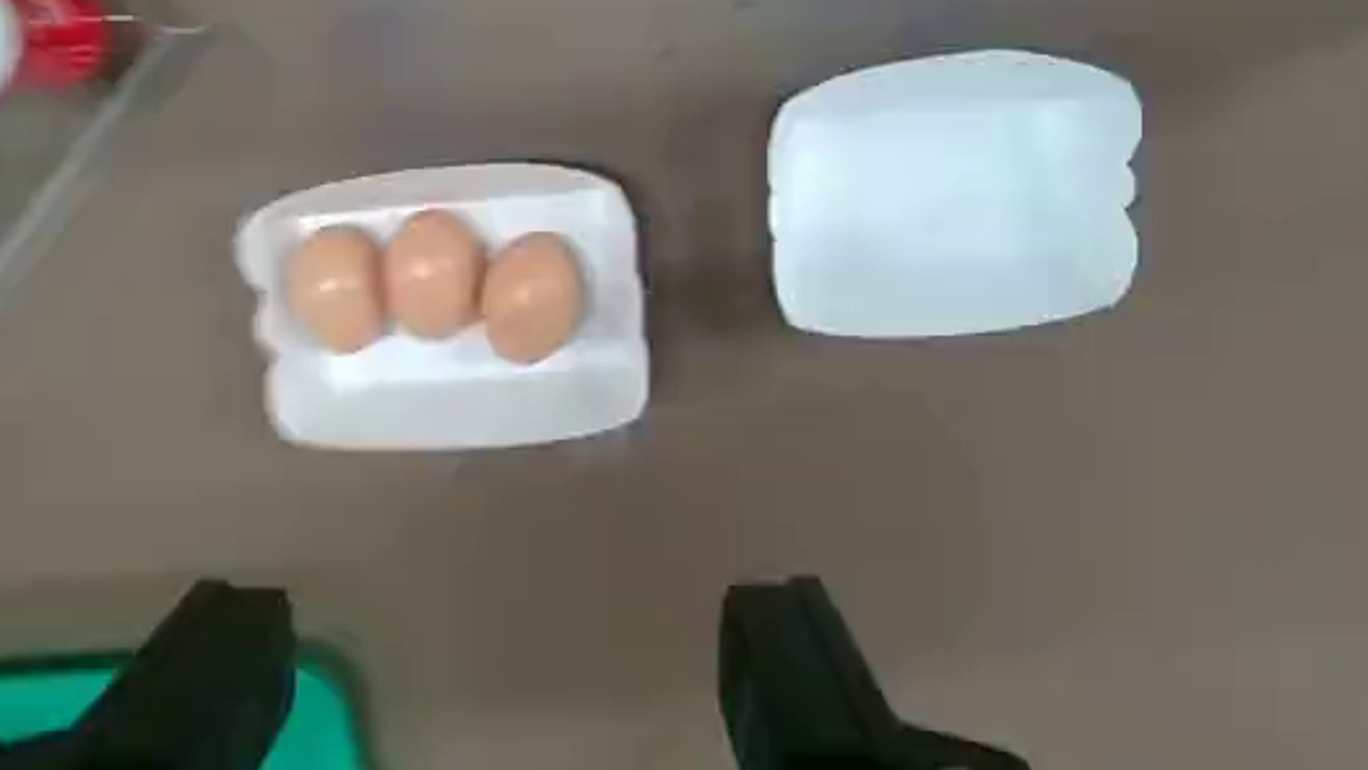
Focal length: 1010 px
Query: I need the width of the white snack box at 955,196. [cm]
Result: Close to 15.5 cm.
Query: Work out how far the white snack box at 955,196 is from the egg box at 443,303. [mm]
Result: Roughly 227 mm in a straight line.
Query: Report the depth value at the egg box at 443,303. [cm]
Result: Approximately 43.5 cm.
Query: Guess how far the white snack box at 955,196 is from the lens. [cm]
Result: It's 43.6 cm away.
